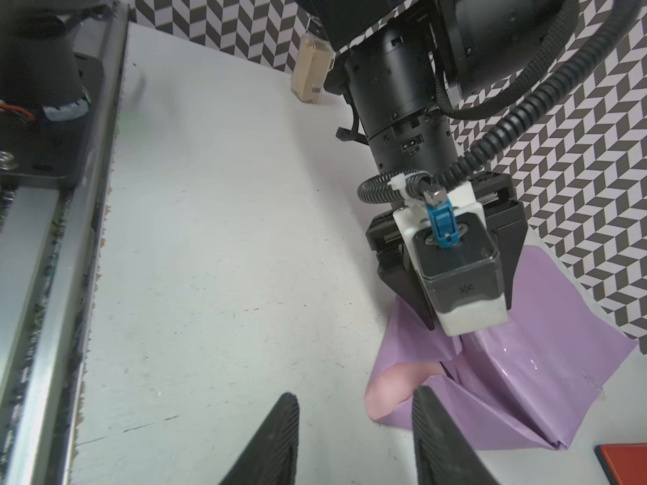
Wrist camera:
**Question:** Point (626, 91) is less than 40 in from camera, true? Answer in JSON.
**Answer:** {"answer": true}

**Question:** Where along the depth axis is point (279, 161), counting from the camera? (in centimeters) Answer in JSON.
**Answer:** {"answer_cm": 36.8}

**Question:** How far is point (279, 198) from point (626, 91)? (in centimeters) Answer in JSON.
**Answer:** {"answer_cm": 64.9}

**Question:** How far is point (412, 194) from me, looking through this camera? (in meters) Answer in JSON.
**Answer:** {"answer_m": 0.130}

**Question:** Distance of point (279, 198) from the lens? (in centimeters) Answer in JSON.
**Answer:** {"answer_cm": 31.8}

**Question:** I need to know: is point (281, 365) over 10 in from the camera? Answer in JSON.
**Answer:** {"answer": false}

